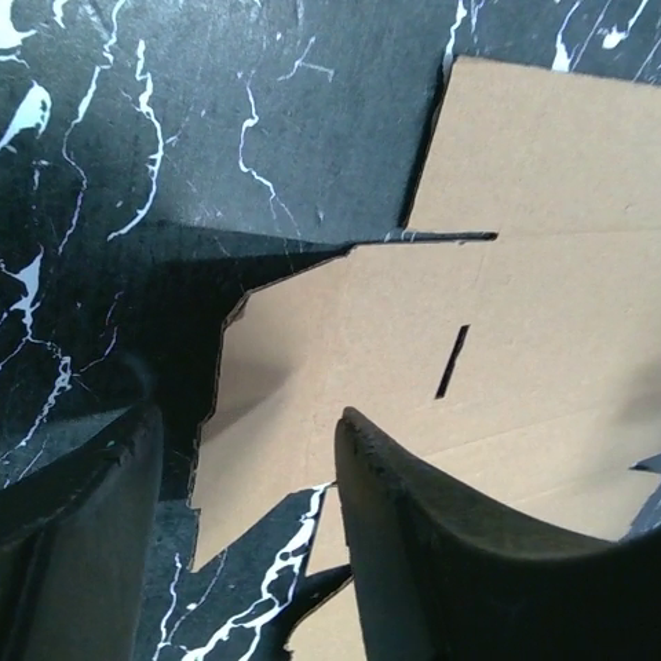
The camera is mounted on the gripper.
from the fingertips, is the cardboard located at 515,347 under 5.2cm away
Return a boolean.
false
